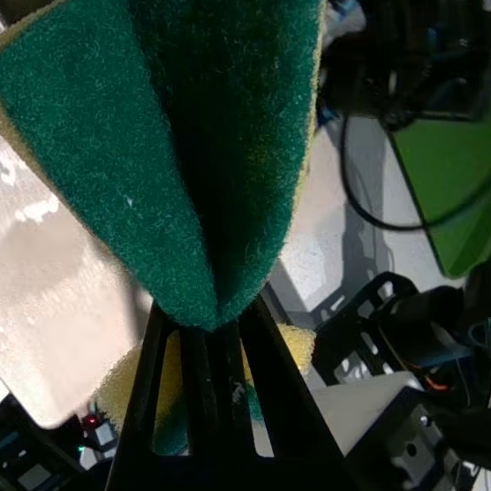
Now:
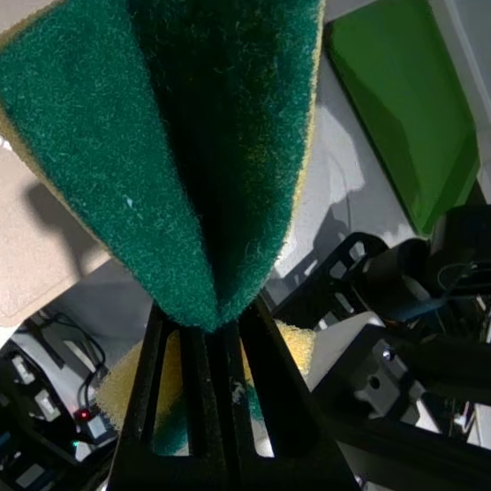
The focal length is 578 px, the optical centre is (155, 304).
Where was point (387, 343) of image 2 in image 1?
[425, 408]
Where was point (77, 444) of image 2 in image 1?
[82, 449]
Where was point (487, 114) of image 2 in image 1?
out of view
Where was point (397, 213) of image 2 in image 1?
[429, 257]
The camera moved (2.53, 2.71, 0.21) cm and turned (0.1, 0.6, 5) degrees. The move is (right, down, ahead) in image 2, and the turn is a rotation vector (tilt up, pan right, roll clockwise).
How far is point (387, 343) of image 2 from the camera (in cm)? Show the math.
In image 1: (425, 408)
Lens distortion: small
With the camera's turn undone = (425, 408) rotated by (-0.1, -0.6, -5) degrees = (426, 385)
Parallax in y = 385 - 343 = 42 px
Pixels from centre = 385 - 304 = 81 px
Depth = (focal length * move down - pixels from centre * move ahead) / parallax = (578 * 2.71 - 81 * 0.21) / 42 = (1566.38 - 17.01) / 42 = 1549.37 / 42 = 36.9 cm
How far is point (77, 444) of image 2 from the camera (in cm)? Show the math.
In image 1: (82, 449)
Lens distortion: small
With the camera's turn undone = (82, 449) rotated by (-0.1, -0.6, -5) degrees = (89, 456)
Parallax in x = 89 - 77 = 12 px
Pixels from centre = 89 - 155 = -66 px
Depth = (focal length * move right - pixels from centre * move ahead) / parallax = (578 * 2.53 - (-66) * 0.21) / 12 = (1462.34 - (-13.86)) / 12 = 1476.2 / 12 = 123.0 cm
